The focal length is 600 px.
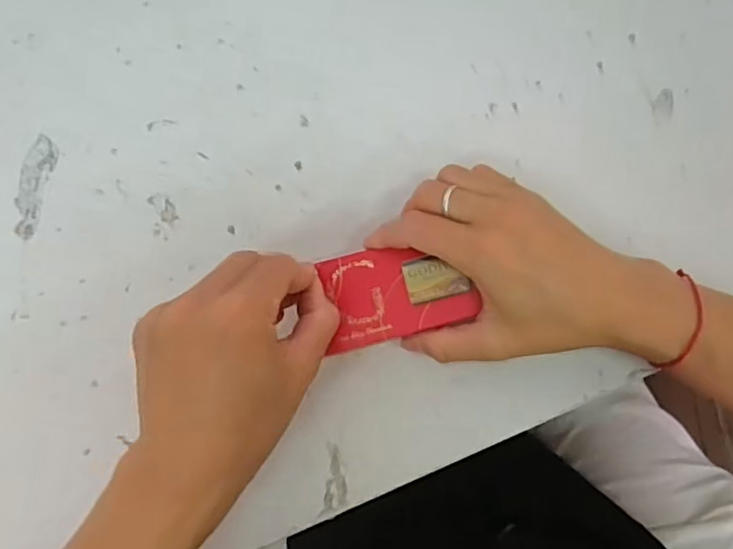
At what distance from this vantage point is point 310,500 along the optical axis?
0.351 meters

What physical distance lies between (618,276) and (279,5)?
0.924ft

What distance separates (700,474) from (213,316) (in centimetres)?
46.0

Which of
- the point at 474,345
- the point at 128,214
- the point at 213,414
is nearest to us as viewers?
the point at 213,414

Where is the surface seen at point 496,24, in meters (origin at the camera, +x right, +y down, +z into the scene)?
(0.086, -0.161, 0.369)

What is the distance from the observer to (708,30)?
1.124 feet

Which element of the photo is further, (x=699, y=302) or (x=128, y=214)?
(x=128, y=214)

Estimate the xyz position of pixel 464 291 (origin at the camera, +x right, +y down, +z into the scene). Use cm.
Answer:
(5.4, 0.9, 31.5)

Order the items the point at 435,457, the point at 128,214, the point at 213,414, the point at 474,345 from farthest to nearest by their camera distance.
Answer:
the point at 128,214
the point at 435,457
the point at 474,345
the point at 213,414

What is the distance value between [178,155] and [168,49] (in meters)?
0.076

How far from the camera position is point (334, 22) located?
0.392 meters

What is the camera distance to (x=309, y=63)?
0.391m

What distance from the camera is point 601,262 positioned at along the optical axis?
28.8 cm

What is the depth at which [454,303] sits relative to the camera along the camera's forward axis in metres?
0.315

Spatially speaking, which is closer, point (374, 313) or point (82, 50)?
point (374, 313)

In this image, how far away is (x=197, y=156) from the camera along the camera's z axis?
0.394 meters

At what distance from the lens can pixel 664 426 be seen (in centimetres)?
51.0

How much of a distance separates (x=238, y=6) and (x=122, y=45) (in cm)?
8.0

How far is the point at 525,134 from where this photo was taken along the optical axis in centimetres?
35.6

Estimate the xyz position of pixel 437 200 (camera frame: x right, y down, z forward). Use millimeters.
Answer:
(39, -39, 305)

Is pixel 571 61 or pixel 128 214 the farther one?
pixel 128 214

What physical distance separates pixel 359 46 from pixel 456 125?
85 millimetres

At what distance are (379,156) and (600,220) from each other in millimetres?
140
